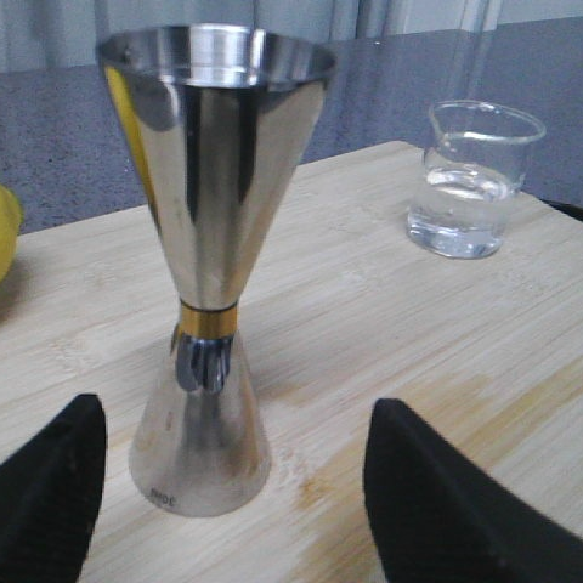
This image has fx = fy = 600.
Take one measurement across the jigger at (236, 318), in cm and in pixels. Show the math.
Physical span ≈ 12.1 cm
Opposite edges: (214, 25), (250, 501)
Apparent span = sqrt((250 - 214)^2 + (501 - 25)^2) = 477 px
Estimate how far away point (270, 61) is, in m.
0.13
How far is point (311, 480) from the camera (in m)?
0.17
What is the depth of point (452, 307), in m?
0.25
